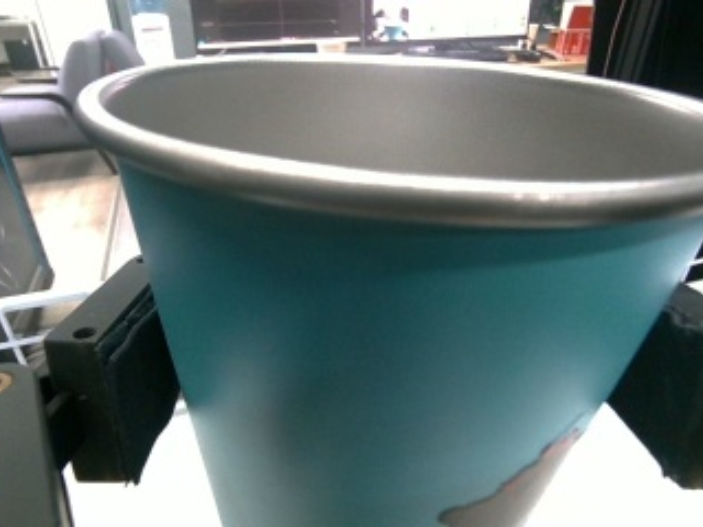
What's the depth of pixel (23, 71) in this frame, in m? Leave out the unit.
3.675
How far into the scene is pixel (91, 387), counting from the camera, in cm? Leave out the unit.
6.9
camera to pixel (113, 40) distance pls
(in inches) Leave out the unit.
112.6
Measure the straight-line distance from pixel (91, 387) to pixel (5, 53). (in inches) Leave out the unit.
187.9
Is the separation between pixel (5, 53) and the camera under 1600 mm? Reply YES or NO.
NO
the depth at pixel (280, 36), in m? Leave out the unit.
1.676
